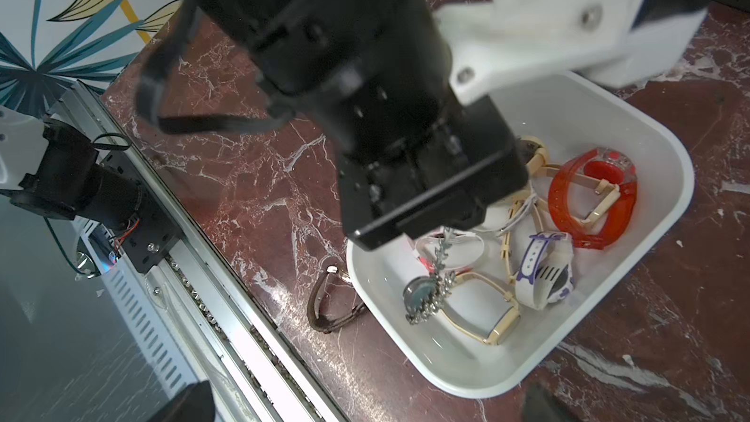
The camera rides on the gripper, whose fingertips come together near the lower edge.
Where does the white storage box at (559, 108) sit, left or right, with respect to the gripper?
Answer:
right
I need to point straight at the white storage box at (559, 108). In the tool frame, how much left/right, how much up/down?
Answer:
7.0 in right and 1.6 in up
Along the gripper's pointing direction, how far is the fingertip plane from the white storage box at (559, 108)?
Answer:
9.3 in
